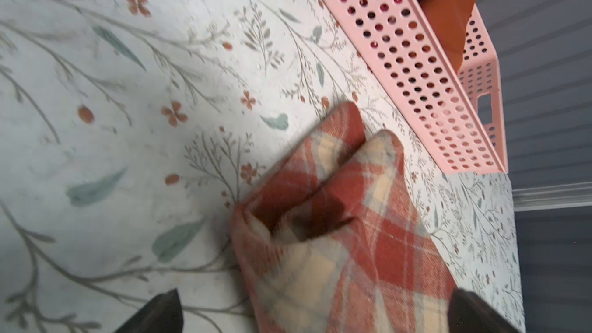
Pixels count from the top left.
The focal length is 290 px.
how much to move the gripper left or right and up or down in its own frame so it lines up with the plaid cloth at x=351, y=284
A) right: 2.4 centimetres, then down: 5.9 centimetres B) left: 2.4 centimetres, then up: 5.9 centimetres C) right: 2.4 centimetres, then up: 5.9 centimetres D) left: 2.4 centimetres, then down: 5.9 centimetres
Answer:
A) right: 2.4 centimetres, then down: 5.9 centimetres
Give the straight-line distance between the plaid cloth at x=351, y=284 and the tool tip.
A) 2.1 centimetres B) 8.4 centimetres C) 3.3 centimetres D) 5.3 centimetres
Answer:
B) 8.4 centimetres
